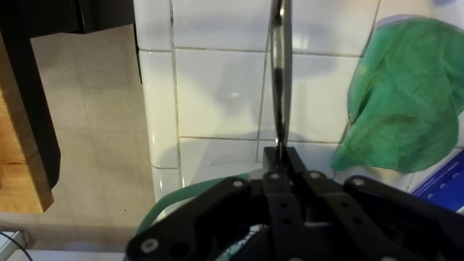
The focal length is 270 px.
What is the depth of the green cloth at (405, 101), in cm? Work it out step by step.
Physical size ~ 18.2 cm
Edges: (390, 169), (426, 17)
Size in the image = sqrt((426 - 390)**2 + (169 - 17)**2) = 156 px
Distance from the camera = focal length * physical size / size in the image = 270 * 18.2 / 156 = 31.5 cm
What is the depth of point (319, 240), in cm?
8.7
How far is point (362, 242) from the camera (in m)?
0.076
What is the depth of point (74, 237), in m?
1.778
